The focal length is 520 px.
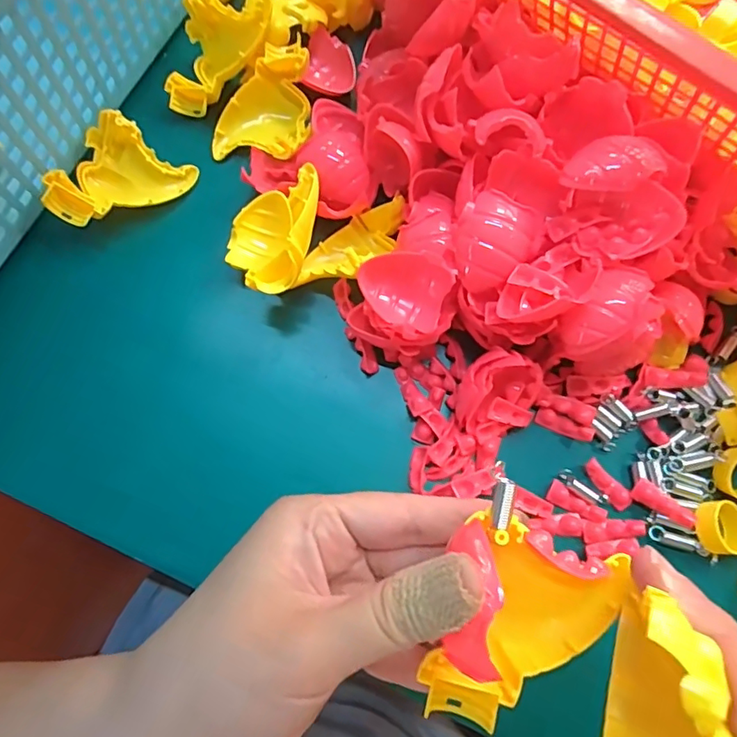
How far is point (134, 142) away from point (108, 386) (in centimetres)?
18.0

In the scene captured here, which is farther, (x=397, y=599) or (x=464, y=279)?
(x=464, y=279)

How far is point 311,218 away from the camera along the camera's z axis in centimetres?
27.3

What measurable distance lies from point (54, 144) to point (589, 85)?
0.921ft

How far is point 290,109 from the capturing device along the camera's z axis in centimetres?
32.4

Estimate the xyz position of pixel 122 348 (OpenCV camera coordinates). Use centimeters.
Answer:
(-18.2, -1.5, 38.3)

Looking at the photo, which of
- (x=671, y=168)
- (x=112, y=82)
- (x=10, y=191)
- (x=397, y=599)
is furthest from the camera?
(x=112, y=82)

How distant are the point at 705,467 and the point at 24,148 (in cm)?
38.6

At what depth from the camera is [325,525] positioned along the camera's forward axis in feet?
0.601

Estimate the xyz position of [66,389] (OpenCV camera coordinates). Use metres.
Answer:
(-0.213, 0.014, 0.365)

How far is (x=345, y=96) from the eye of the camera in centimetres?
32.0

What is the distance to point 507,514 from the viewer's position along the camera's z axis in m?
0.174

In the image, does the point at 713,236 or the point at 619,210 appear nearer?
the point at 619,210

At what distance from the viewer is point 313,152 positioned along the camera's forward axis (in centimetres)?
29.2

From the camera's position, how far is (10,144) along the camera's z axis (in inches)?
10.17

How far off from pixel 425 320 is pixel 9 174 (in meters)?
0.227

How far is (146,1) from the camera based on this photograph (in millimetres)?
296

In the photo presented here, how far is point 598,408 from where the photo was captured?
274 mm

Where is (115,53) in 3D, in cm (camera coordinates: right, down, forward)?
(-14.4, -17.9, 29.5)

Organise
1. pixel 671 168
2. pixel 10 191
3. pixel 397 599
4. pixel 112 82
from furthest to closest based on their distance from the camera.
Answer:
1. pixel 112 82
2. pixel 10 191
3. pixel 671 168
4. pixel 397 599

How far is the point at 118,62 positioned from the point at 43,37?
0.196 feet

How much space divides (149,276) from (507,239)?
25.6 cm

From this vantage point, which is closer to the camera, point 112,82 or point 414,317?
point 414,317
